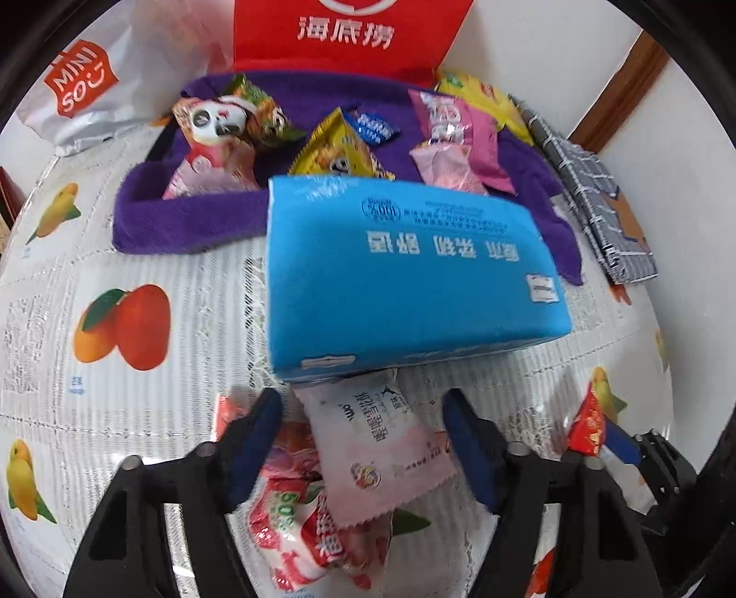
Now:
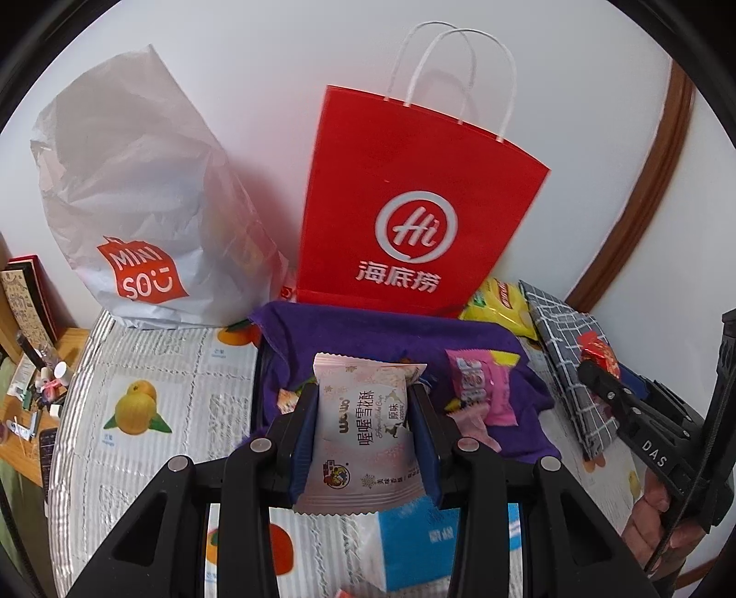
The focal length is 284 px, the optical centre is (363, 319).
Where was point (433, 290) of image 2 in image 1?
[388, 46]
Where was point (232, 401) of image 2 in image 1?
hidden
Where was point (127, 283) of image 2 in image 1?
[66, 98]
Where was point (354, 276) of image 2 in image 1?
[295, 35]
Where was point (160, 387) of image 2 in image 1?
[83, 181]
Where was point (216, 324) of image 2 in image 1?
[150, 115]
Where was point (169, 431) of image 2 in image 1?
[79, 215]
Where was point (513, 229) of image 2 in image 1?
out of view
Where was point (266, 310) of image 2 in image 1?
[199, 81]
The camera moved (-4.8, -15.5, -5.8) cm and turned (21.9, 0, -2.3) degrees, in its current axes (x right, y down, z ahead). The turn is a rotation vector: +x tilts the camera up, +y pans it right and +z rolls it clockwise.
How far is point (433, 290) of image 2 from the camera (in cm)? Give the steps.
Match in image 1: (388, 46)
Lens distortion: too large to triangulate
Depth by eye ≈ 33.7 cm
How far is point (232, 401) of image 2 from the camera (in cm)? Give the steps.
Match in image 1: hidden, so can't triangulate
Depth by eye ≈ 26.2 cm
